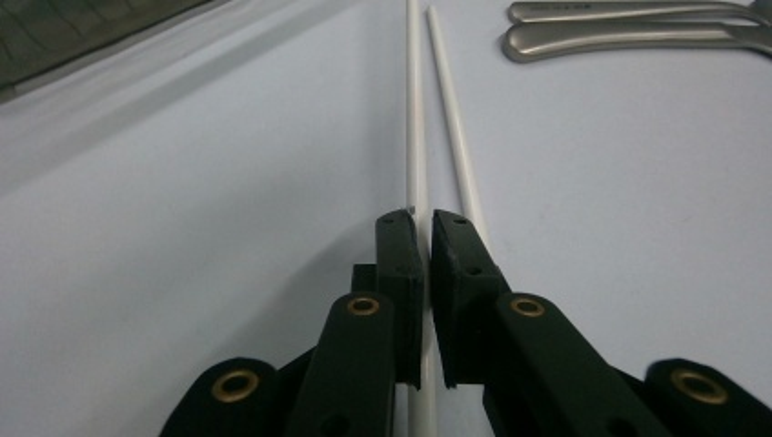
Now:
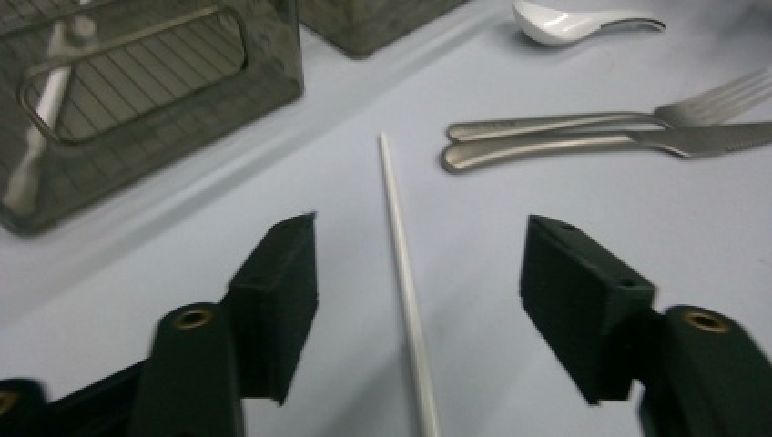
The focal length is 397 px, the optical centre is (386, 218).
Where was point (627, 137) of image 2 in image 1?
[724, 32]
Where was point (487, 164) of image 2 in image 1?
[557, 54]
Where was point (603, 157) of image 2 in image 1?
[690, 55]
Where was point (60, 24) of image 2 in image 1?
out of view
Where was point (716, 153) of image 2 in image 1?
out of view
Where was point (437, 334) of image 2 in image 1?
[503, 248]
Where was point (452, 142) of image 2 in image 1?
[514, 24]
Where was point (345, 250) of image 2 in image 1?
[390, 145]
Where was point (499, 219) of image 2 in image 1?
[571, 120]
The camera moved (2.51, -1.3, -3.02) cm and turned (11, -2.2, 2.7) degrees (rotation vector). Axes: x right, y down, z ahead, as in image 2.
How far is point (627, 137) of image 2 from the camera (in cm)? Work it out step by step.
In image 1: (724, 32)
Lens distortion: small
Without the rotation = (724, 32) rotated by (-11, 2.2, -2.7) degrees = (718, 99)
Parallax in x = 718 − 627 = 91 px
Pixels from centre = 718 − 386 = 332 px
Depth = (focal length × move right − pixels from centre × move ahead) / parallax = (397 × 2.51 − 332 × (-3.02)) / 91 = (996.47 − (-1002.64)) / 91 = 1999.11 / 91 = 22.0 cm
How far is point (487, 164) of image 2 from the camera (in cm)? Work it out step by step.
In image 1: (557, 54)
Lens distortion: small
Without the rotation = (557, 54) rotated by (-11, 2.2, -2.7) degrees = (559, 128)
Parallax in x = 559 − 487 = 72 px
Pixels from centre = 559 − 386 = 173 px
Depth = (focal length × move right − pixels from centre × move ahead) / parallax = (397 × 2.51 − 173 × (-3.02)) / 72 = (996.47 − (-522.46)) / 72 = 1518.93 / 72 = 21.1 cm
